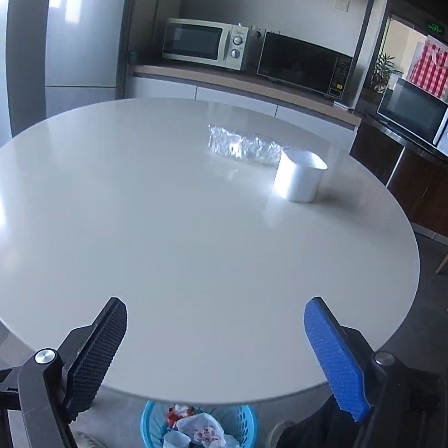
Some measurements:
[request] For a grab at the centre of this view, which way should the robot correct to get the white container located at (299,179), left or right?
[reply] right
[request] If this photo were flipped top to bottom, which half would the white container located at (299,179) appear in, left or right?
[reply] right
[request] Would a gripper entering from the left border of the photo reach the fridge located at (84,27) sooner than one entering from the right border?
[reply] yes
